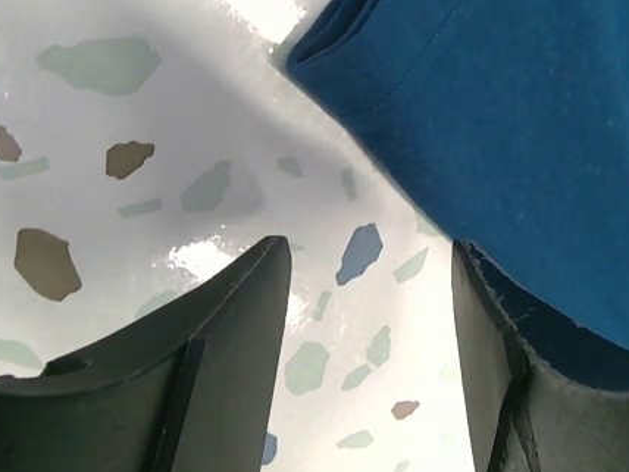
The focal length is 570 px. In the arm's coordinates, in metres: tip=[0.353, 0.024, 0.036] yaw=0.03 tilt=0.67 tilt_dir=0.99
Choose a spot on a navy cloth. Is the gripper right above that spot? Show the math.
Navy cloth: at (594, 55)
Where the gripper would land: (334, 212)
Offset right in the picture ≈ 0.092 m
Offset up in the picture ≈ 0.042 m
Picture right, in the arm's axes = (cos(yaw), sin(yaw)) = (cos(0.03), sin(0.03)) = (1.000, 0.030)
Picture up, in the arm's axes = (-sin(yaw), cos(yaw)) = (-0.030, 1.000)
Move = offset right × picture right + offset up × picture up = 0.092 × (1.000, 0.030) + 0.042 × (-0.030, 1.000) = (0.091, 0.045) m
Target = tip + move = (0.353, 0.024) + (0.091, 0.045) = (0.444, 0.069) m
Length of the move = √(0.091² + 0.045²) = 0.102 m
Lined up (within 0.02 m)? 0.102 ≥ 0.02, so no
